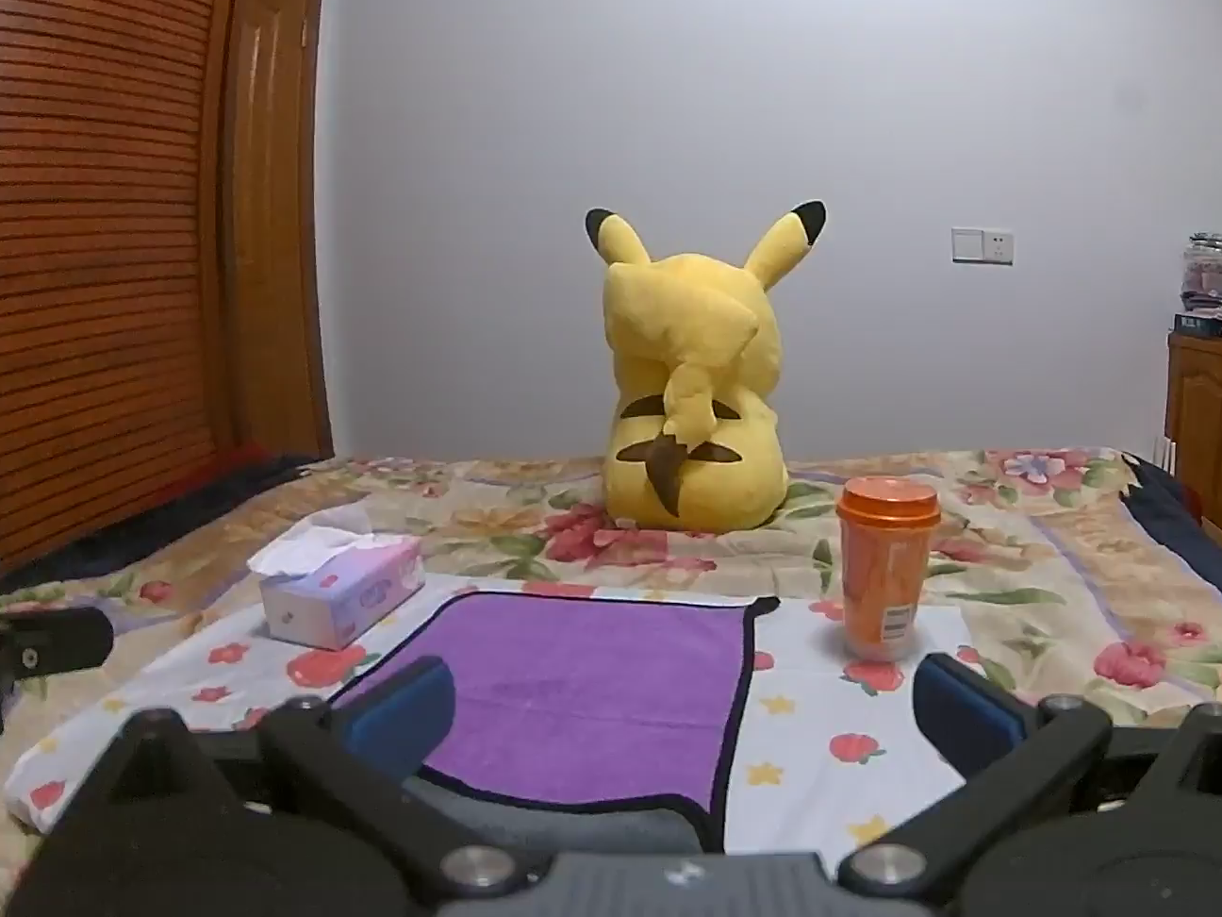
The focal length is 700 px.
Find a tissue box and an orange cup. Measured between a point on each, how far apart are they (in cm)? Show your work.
Tissue box: at (324, 608), depth ≈ 53.3 cm
Orange cup: at (890, 519), depth ≈ 49.6 cm
Gap across the image ≈ 46.3 cm
Depth gap = 53.3 - 49.6 = 3.7 cm
Straight-line distance = √(gap across the image² + depth gap²) = √(46.3² + 3.7²) = 46.4 cm
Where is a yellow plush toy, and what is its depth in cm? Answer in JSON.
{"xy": [691, 327], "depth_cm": 80.8}
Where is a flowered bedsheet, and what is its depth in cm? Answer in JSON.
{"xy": [1068, 600], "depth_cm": 63.8}
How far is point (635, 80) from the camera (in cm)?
165.4
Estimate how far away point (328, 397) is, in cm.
204.7
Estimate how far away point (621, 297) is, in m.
0.83
